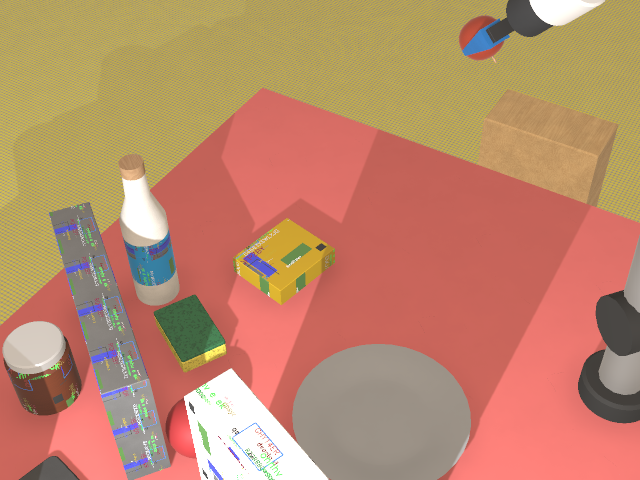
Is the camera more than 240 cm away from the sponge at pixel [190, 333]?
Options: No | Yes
No
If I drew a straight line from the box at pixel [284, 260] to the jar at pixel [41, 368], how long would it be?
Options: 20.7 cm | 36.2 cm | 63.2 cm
36.2 cm
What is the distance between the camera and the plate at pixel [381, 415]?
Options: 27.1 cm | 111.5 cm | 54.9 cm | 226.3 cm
111.5 cm
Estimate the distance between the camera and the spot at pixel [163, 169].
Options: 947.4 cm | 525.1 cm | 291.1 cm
291.1 cm
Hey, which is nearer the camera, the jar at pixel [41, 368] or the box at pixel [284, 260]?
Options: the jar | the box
the jar
